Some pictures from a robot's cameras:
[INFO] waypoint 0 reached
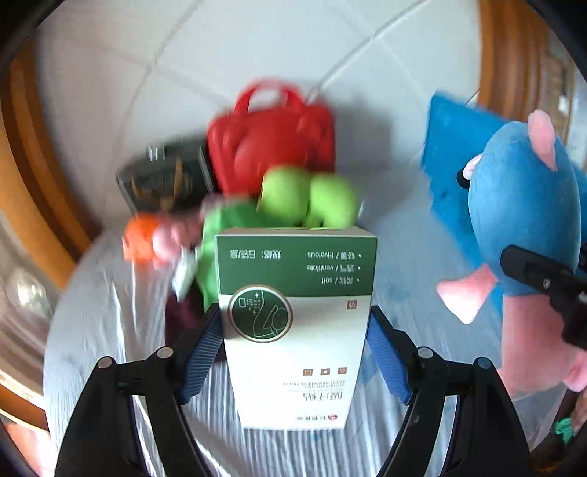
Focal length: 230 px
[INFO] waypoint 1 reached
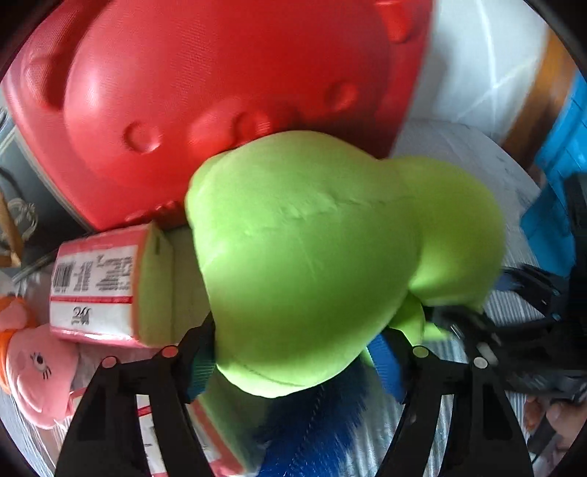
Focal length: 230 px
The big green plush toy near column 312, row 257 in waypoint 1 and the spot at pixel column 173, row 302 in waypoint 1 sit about 13 centimetres from each other.
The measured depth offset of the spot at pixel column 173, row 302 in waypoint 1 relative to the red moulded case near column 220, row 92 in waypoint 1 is 7 centimetres.
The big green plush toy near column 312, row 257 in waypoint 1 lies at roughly 8 centimetres from the camera.
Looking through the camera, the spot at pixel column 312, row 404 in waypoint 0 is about 11 centimetres away.
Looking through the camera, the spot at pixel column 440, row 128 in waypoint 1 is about 32 centimetres away.
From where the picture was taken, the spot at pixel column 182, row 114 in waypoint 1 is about 8 centimetres away.
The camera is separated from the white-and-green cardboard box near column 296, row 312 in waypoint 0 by 10 centimetres.
